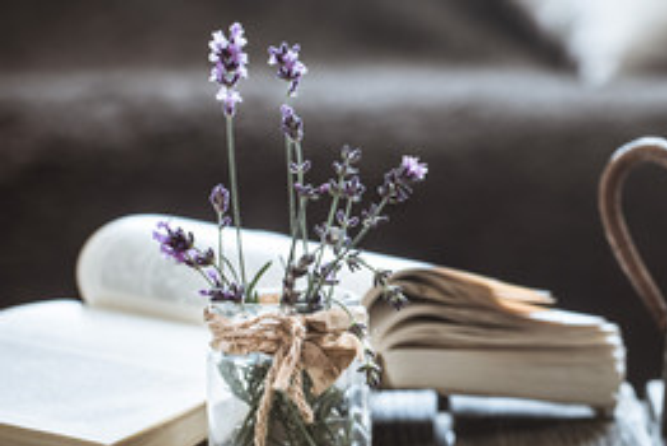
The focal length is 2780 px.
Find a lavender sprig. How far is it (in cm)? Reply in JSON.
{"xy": [339, 192], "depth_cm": 123.8}
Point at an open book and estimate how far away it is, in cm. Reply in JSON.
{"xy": [492, 340], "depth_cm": 143.3}
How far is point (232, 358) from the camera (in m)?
1.265
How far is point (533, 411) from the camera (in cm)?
146.8
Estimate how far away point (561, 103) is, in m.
1.959
